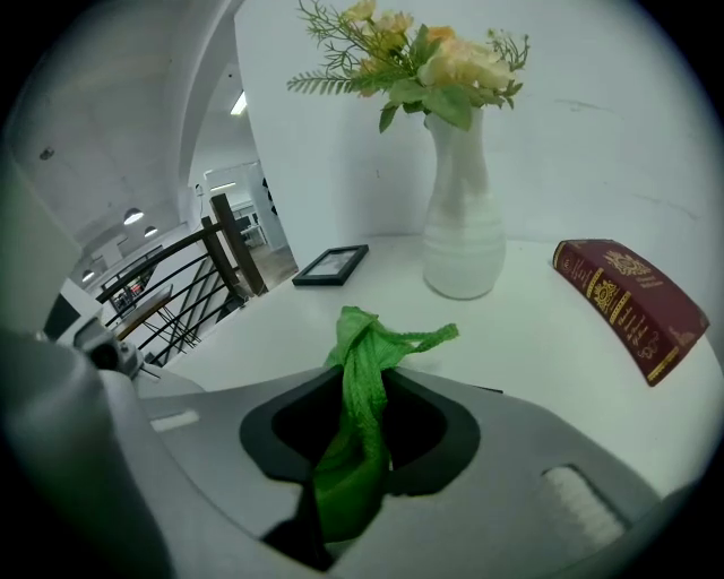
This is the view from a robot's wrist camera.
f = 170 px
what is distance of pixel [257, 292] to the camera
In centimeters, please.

182.3 centimetres

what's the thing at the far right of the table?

It's a thick dark red book with gold decoration.

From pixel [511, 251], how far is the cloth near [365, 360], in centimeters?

32.4 centimetres

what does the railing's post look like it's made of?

dark wood

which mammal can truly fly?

a bat

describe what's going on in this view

A gripper is holding a piece of fabric over a white surface, with a few household items set out against a white wall. Off to the left there's a railing and a larger indoor space with ceiling lights.

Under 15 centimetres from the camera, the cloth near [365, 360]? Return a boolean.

true

